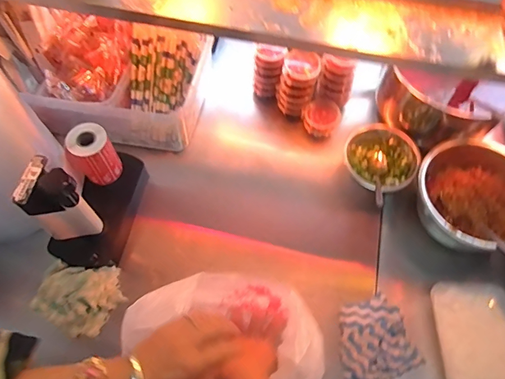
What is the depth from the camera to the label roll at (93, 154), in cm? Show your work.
Edge pixels: (77, 125), (107, 184)
Actual size parallel to the image plane ≈ 11.0 cm
Size in pixels = √((107 − 77)² + (184 − 125)²) = 66 px
Focal length ≈ 420 px
Depth = focal length × actual size ÷ size in pixels = 420 × 11.0 ÷ 66 = 70.0 cm
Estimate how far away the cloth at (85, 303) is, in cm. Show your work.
Edge pixels: (30, 301), (128, 301)
Actual size parallel to the image plane ≈ 15.2 cm
Size in pixels = 128 − 30 = 98 px
Depth = focal length × actual size ÷ size in pixels = 420 × 15.2 ÷ 98 = 65.1 cm
